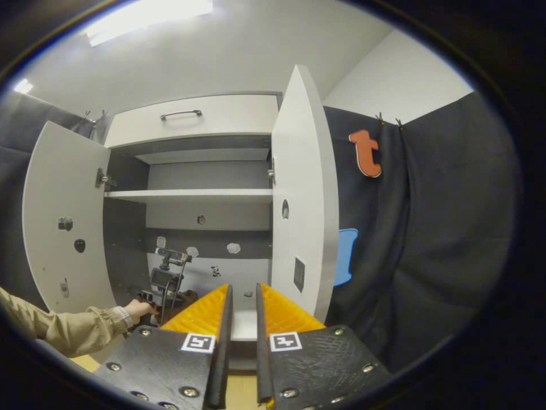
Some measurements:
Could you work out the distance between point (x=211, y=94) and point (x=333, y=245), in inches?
~19.7 in

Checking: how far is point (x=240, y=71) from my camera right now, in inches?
~48.3 in

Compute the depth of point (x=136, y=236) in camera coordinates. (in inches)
~20.1 in

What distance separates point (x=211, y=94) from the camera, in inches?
~15.3 in

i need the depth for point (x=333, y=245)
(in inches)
~5.3 in

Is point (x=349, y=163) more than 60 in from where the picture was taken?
no

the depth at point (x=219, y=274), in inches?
~24.5 in

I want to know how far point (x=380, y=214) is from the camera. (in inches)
~29.5 in

